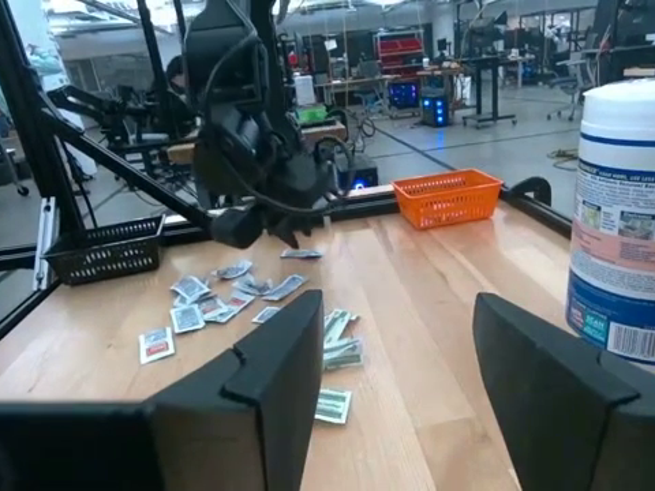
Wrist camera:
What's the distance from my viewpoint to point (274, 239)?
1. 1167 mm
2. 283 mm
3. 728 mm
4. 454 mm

3. 728 mm

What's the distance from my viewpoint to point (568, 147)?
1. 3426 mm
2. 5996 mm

1. 3426 mm

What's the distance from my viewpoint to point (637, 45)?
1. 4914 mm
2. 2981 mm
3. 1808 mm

2. 2981 mm

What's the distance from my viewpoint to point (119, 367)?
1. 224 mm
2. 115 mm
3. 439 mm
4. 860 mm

3. 439 mm

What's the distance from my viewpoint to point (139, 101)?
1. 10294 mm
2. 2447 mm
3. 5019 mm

2. 2447 mm

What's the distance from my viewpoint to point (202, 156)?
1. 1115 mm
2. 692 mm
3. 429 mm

3. 429 mm

